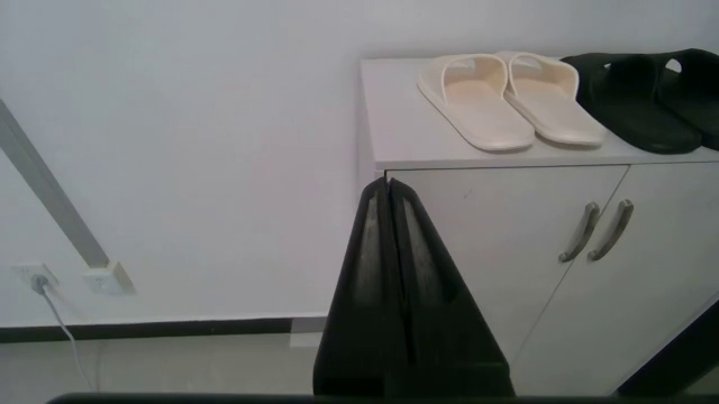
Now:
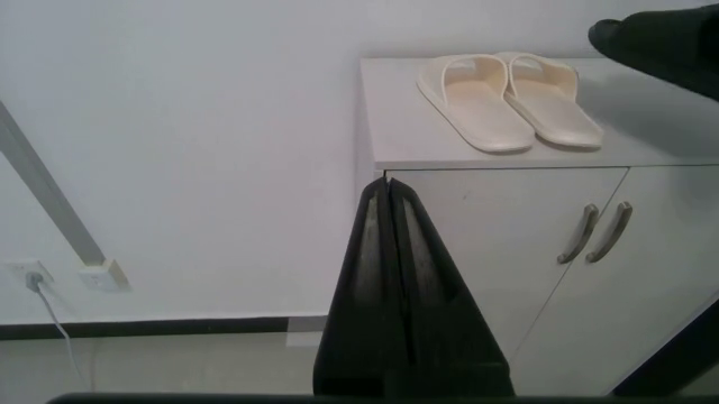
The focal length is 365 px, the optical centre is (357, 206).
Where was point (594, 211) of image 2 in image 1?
[595, 209]
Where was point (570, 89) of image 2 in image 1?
[570, 87]
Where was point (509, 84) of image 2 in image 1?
[509, 83]
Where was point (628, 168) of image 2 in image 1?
[628, 166]
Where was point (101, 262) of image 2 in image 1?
[105, 264]
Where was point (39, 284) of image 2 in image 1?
[44, 287]
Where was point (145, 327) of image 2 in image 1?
[149, 328]
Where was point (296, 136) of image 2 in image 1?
[297, 137]
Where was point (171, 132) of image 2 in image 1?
[173, 135]
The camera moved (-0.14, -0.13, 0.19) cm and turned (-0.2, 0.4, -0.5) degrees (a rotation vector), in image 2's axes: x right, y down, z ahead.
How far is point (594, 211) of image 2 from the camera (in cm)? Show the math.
Same point in image 1: (595, 209)
Lens distortion: small
With the camera's turn undone = (595, 209) rotated by (0.2, -0.4, 0.5) degrees = (591, 210)
Parallax in x = 591 − 594 = -3 px, too small to triangulate
Depth by eye ≈ 36.3 cm
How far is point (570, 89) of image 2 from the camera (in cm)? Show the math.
Same point in image 1: (570, 87)
Lens distortion: small
With the camera's turn undone = (570, 87) rotated by (0.2, -0.4, 0.5) degrees = (568, 88)
Parallax in x = 568 − 570 = -2 px, too small to triangulate
Depth by eye ≈ 39.1 cm
